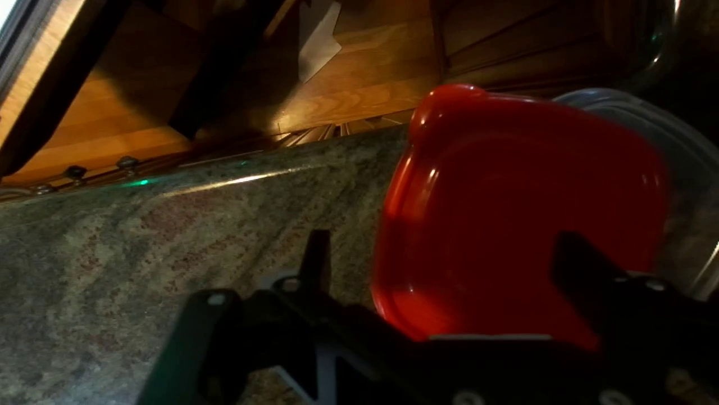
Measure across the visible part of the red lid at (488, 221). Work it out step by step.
Actual size ≈ 15.7 cm
Endpoints: (385, 200), (654, 255)
Size in pixels = √((654 - 385)² + (255 - 200)²) = 275 px
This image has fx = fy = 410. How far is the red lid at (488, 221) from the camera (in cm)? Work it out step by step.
Depth = focal length × actual size / size in pixels = 410 × 15.7 / 275 = 23.4 cm
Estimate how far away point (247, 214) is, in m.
0.321
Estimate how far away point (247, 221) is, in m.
0.323
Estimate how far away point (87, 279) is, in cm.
32.8
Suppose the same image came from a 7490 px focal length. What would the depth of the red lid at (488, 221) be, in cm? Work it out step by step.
Depth = focal length × actual size / size in pixels = 7490 × 15.7 / 275 = 427.6 cm
